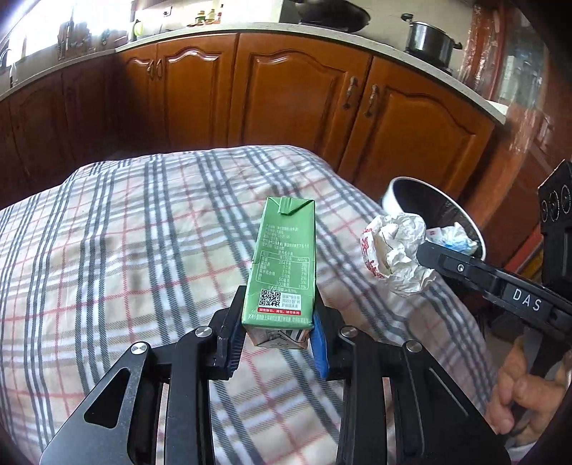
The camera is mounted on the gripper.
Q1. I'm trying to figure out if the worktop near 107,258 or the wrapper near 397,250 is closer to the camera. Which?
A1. wrapper

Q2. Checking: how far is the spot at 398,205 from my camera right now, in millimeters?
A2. 254

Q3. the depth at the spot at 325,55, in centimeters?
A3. 48.5

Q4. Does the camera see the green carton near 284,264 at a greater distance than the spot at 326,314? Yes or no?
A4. Yes.

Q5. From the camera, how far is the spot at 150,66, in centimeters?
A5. 68.3

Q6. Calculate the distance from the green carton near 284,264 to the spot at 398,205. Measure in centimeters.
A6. 21.9

